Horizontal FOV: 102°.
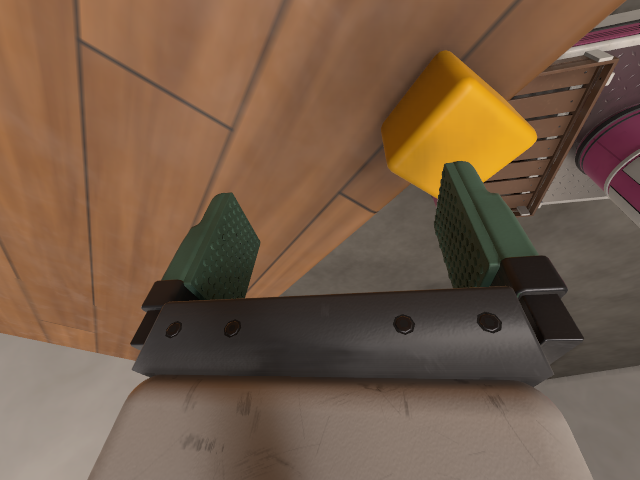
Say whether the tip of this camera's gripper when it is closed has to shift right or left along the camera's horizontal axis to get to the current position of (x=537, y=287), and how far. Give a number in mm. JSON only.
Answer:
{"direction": "right", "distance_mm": 46}

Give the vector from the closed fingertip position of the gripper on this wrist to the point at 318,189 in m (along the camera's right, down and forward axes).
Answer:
(-0.009, -0.030, 0.105)

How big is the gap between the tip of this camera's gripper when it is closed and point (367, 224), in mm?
1399

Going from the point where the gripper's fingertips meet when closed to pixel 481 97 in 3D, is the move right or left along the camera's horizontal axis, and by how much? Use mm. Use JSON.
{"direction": "right", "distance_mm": 67}

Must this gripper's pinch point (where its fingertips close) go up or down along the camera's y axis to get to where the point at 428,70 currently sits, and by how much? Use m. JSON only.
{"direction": "up", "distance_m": 0.083}

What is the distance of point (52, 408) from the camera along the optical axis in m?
1.45

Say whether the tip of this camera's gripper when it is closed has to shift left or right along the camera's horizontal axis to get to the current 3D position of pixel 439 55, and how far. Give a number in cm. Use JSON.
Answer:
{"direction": "right", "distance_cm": 5.9}

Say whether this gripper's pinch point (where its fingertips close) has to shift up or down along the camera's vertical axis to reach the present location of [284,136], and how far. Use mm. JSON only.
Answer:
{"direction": "up", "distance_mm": 64}

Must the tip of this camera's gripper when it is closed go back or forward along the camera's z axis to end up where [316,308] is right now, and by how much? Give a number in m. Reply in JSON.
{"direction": "back", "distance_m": 0.063}

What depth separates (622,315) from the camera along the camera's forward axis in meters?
2.07

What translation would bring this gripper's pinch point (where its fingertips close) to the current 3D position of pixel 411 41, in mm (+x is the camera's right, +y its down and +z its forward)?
(45, -99, 20)

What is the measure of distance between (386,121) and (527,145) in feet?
0.27

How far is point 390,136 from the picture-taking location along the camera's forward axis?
0.534 ft

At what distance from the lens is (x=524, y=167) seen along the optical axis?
34.48 inches

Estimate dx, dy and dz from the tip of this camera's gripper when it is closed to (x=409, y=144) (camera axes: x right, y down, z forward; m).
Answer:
(0.041, -0.037, 0.012)

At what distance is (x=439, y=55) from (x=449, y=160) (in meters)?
0.06

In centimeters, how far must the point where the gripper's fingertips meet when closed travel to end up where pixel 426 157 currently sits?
6.1

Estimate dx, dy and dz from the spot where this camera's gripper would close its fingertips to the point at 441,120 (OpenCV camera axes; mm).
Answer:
(52, -44, -1)

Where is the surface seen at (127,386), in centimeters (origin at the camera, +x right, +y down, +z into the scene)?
(-123.0, 93.6, 166.7)

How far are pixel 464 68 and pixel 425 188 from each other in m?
0.06
